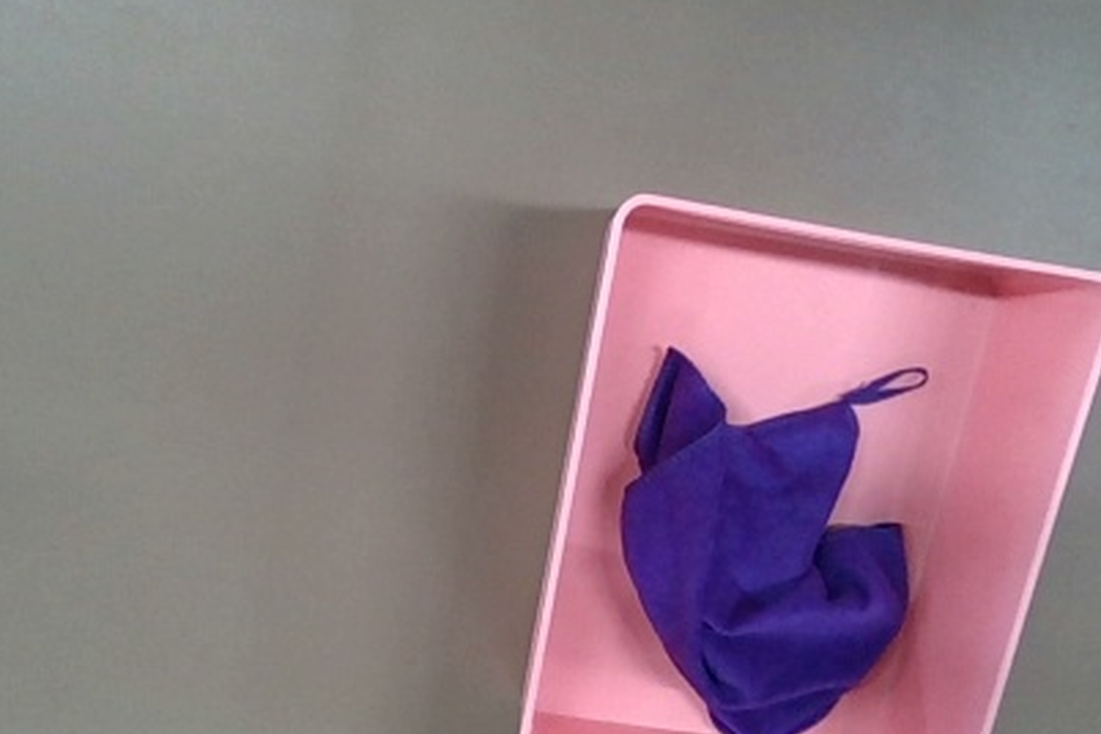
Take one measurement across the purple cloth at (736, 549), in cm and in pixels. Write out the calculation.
True size ≈ 16.5 cm
Edges: (623, 539), (904, 564)
Size in pixels = √((904 − 623)² + (564 − 539)²) = 282 px
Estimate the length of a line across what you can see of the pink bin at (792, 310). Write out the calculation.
True size ≈ 24.9 cm
Edges: (561, 502), (1033, 585)
Size in pixels = √((1033 − 561)² + (585 − 502)²) = 479 px
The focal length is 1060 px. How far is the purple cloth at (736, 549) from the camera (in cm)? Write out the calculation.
Depth = focal length × true size ÷ size in pixels = 1060 × 16.5 ÷ 282 = 62.0 cm
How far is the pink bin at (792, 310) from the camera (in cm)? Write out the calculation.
Depth = focal length × true size ÷ size in pixels = 1060 × 24.9 ÷ 479 = 55.1 cm
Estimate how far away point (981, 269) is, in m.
0.538
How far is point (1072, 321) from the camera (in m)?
0.519
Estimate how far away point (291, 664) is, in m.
0.629
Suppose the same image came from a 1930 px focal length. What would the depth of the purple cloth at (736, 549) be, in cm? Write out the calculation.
Depth = focal length × true size ÷ size in pixels = 1930 × 16.5 ÷ 282 = 112.9 cm
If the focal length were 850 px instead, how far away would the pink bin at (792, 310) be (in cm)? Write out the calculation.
Depth = focal length × true size ÷ size in pixels = 850 × 24.9 ÷ 479 = 44.2 cm
